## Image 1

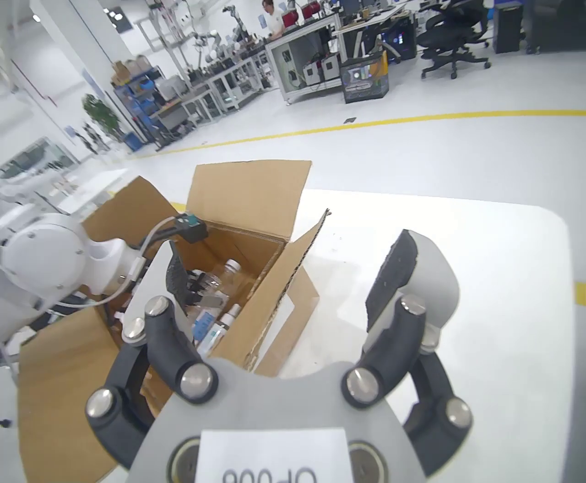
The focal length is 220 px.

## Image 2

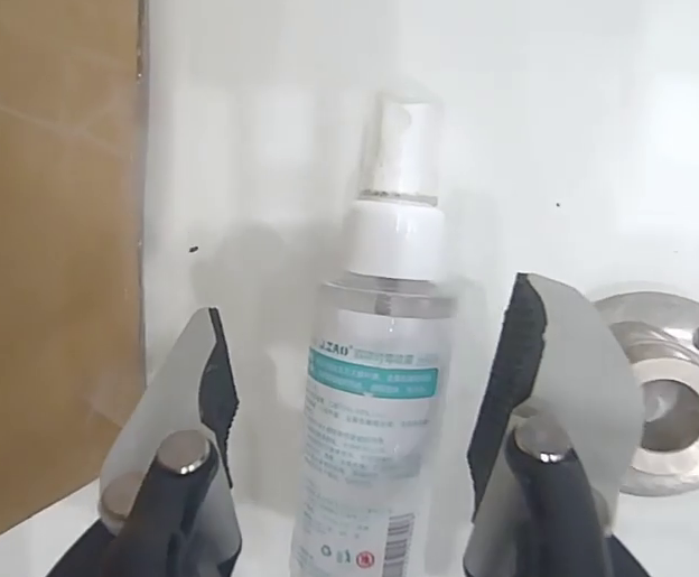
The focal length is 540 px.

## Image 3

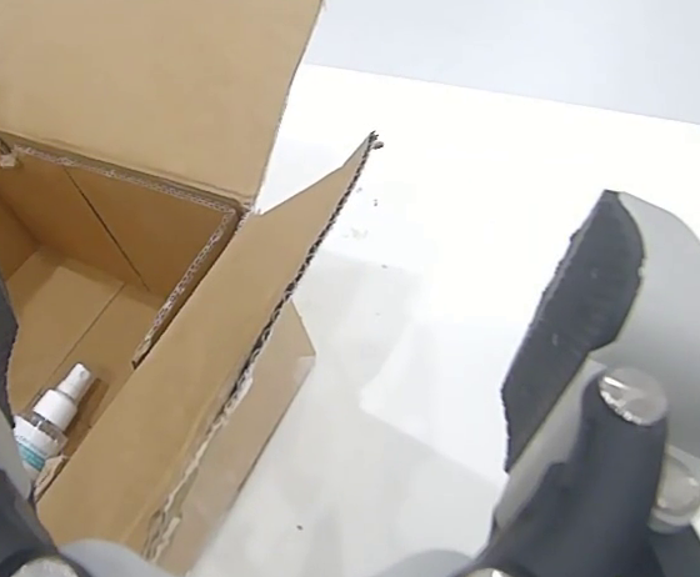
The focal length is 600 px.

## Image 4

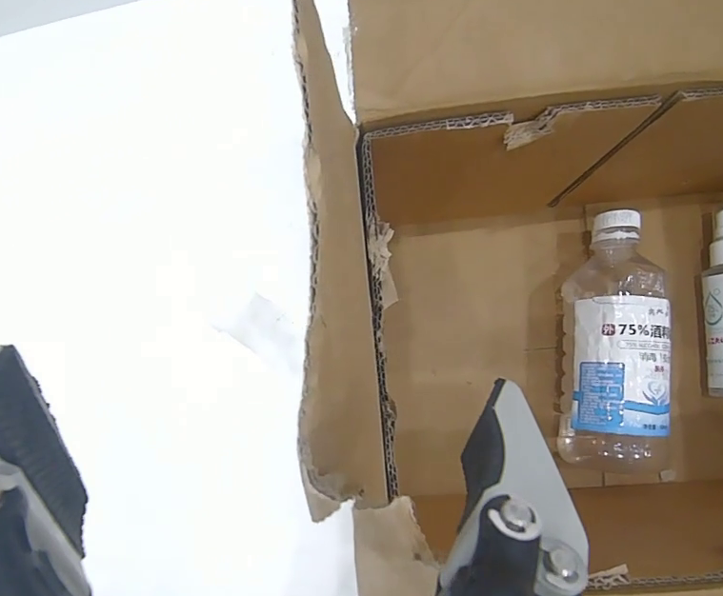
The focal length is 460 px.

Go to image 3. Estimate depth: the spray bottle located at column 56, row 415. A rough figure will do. 0.4 m
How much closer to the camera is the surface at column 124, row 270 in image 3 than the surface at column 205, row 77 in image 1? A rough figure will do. 3.9 m
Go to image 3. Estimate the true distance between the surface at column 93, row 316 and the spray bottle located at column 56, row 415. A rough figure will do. 0.1 m
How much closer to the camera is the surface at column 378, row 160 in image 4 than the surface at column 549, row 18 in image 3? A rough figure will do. 1.3 m
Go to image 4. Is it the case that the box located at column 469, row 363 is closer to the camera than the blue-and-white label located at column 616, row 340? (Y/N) N
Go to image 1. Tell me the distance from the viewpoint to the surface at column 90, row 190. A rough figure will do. 1.8 m
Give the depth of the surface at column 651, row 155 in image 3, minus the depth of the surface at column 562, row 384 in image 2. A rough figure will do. 0.4 m
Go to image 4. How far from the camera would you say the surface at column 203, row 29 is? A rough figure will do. 0.4 m
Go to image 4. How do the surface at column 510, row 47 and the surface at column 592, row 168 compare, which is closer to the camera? the surface at column 510, row 47
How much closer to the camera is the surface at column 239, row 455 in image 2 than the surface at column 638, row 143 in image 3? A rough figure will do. 0.3 m
